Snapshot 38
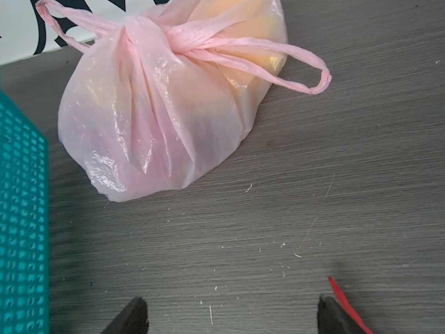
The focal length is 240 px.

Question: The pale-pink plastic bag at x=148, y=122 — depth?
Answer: 24.1 centimeters

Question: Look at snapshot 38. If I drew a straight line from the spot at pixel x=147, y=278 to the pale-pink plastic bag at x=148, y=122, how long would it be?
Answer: 17.1 centimeters

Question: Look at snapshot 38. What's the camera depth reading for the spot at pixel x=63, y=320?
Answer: 29.9 centimeters

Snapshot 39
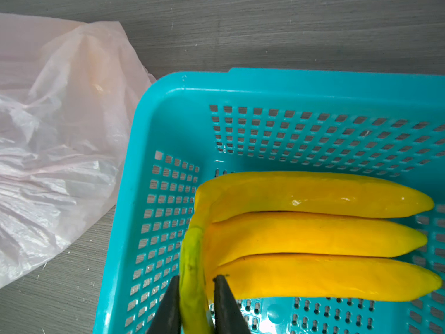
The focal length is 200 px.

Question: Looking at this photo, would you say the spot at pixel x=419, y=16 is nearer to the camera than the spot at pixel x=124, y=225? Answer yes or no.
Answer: no

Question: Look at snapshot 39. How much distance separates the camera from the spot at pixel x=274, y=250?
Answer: 16.4 centimeters

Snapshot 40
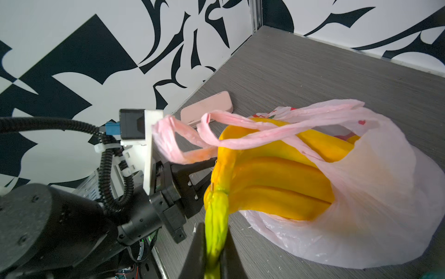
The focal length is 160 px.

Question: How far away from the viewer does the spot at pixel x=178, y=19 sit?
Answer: 46.4 centimeters

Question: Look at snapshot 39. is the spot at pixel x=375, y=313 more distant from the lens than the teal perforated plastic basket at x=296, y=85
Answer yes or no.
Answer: yes

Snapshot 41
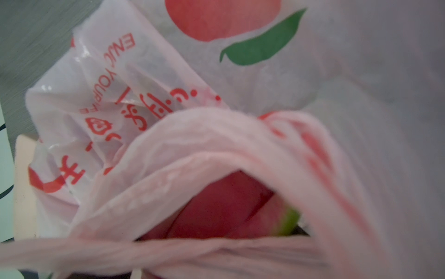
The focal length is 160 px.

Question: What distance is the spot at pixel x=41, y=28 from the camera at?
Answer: 23.0 centimeters

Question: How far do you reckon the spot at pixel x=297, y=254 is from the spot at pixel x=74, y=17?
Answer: 33.0 centimeters

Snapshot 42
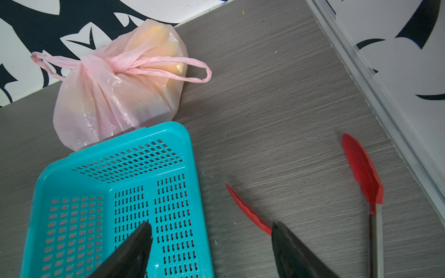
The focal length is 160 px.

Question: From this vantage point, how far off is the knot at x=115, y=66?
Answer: 25.7 centimeters

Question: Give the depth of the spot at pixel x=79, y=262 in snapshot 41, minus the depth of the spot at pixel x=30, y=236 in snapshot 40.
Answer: -4.3 centimeters

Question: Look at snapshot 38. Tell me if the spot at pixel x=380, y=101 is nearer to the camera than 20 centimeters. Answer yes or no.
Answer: no

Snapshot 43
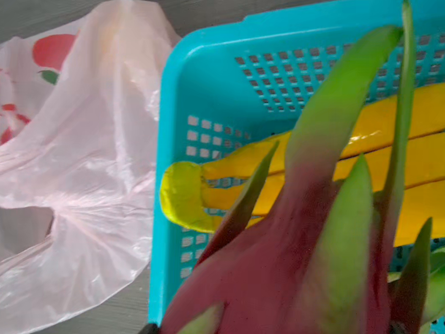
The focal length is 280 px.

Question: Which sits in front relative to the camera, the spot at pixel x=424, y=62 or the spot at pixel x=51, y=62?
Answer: the spot at pixel x=424, y=62

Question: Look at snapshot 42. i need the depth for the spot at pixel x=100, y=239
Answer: 28.9 centimeters

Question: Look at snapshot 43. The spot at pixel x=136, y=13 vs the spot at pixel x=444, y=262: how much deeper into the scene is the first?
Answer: 7.6 centimeters

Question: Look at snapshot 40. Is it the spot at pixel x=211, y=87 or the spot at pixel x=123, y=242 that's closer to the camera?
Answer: the spot at pixel x=123, y=242

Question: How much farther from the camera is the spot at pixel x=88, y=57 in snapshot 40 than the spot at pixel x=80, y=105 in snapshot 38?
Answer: 13.8 centimeters

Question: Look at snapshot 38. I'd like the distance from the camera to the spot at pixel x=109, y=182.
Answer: 25.5 centimeters

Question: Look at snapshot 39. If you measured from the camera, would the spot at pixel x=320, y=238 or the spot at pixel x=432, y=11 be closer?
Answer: the spot at pixel x=320, y=238

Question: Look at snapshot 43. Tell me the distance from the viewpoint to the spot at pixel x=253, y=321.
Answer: 7.1 centimeters

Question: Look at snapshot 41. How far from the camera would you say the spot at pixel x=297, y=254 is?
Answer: 8.1 centimeters

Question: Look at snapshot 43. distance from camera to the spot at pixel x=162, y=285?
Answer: 19.9 centimeters

